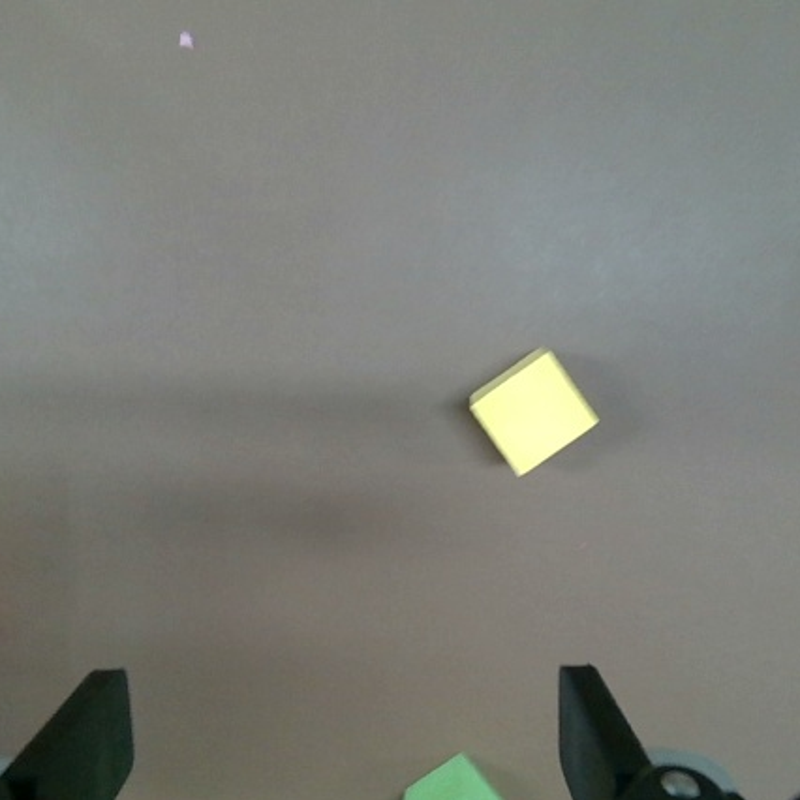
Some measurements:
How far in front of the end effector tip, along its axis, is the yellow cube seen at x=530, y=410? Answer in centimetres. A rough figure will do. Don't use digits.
Thirty-four centimetres.
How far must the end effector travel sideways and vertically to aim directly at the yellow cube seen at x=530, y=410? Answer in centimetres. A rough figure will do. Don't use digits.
Eleven centimetres right / two centimetres up.
